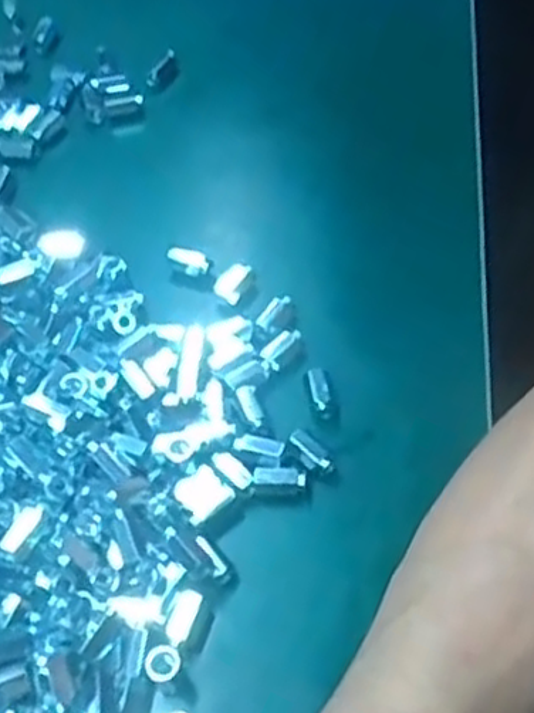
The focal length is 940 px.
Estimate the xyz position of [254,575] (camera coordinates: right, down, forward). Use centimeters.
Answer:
(-0.5, 8.7, 37.2)

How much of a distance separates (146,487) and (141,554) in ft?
0.088

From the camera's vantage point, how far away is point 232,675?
0.353 meters

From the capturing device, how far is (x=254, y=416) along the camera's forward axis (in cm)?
40.2

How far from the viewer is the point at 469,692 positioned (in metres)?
0.275

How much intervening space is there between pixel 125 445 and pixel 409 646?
0.154 metres

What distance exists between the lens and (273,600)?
37.0 cm

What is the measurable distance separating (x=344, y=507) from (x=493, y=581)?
0.099 metres

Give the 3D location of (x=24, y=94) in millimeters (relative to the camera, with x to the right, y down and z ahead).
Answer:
(-136, -147, 533)

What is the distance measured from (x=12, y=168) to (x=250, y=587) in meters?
0.270

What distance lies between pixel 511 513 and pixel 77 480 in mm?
169

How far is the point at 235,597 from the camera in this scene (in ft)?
1.207

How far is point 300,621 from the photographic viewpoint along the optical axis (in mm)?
367

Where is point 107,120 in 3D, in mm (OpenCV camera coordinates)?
(-89, -132, 529)

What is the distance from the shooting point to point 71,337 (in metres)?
0.418

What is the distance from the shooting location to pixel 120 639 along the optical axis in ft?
1.139

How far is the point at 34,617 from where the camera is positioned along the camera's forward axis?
1.132 ft

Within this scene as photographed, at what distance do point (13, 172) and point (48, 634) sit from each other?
263 mm
